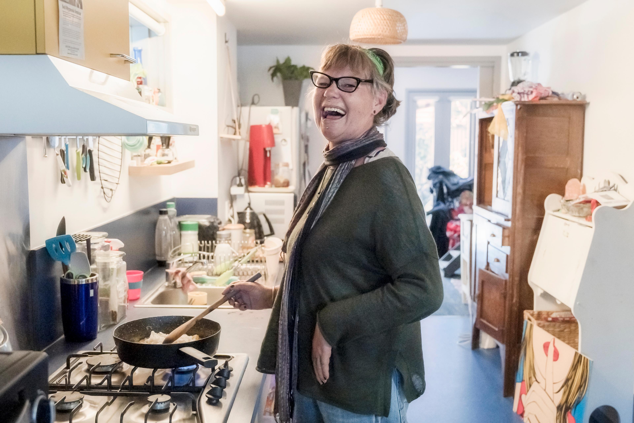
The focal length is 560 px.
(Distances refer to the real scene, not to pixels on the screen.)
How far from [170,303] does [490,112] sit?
2.51 meters

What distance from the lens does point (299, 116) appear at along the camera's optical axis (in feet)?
18.0

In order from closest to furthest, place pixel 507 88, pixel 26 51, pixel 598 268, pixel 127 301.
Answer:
pixel 26 51 < pixel 127 301 < pixel 598 268 < pixel 507 88

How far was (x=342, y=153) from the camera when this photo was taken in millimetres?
1353

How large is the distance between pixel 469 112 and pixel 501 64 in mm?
1554

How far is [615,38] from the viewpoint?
3332mm

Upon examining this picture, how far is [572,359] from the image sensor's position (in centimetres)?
261

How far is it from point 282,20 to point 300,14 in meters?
0.25

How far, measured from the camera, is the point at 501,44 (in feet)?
17.8

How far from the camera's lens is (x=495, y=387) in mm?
3488

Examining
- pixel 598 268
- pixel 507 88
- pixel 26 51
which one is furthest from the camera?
pixel 507 88

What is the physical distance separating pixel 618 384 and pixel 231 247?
193 cm

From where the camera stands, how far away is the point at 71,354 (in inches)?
58.1

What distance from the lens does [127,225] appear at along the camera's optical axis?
240 cm

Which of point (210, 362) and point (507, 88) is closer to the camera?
point (210, 362)

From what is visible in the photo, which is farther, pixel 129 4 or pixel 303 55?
pixel 303 55

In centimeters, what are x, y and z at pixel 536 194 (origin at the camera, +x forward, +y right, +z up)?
(341, 133, 10)

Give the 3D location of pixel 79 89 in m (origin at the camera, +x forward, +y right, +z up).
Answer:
(1.08, -0.45, 0.23)

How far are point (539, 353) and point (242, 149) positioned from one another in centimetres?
308

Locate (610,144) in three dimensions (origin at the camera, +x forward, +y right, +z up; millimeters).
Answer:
(3285, 1711, 389)

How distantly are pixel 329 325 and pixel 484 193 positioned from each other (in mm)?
3315

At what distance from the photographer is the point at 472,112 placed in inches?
168
